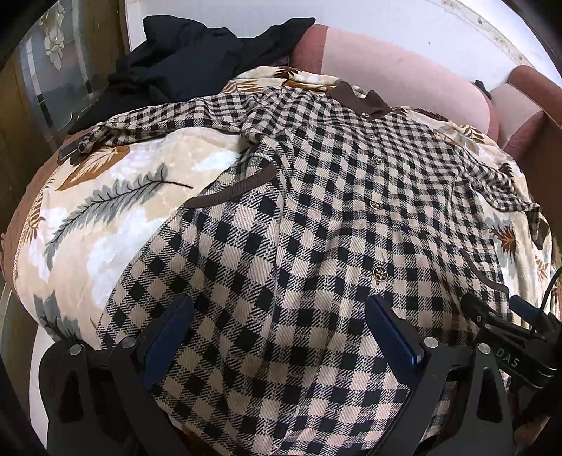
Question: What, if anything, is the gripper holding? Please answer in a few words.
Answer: Nothing; it appears empty.

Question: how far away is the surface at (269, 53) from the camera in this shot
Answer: 46.5 cm

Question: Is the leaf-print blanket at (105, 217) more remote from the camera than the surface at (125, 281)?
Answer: yes

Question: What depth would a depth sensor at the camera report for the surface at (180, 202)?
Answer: 21.9 cm

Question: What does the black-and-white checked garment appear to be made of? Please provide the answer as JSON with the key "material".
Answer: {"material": "woven fabric"}

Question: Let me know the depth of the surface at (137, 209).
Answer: 20.1 cm

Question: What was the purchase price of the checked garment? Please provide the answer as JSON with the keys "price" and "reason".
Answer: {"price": null, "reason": "The price cannot be determined from the photo."}

